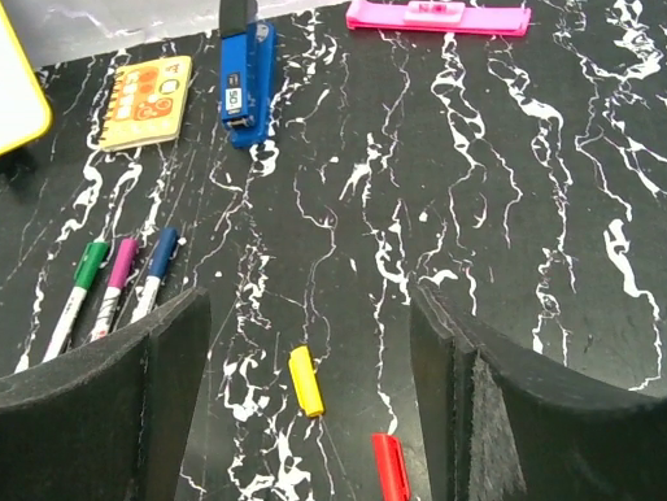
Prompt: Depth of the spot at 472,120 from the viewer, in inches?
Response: ~15.2 inches

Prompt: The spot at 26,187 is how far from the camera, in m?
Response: ~0.485 metres

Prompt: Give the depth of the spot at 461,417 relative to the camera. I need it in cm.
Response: ~9.5 centimetres

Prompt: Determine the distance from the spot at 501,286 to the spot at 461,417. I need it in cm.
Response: ~23.9 centimetres

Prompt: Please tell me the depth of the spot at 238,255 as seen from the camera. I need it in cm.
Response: ~38.3 centimetres

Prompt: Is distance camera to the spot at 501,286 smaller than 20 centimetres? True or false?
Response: False

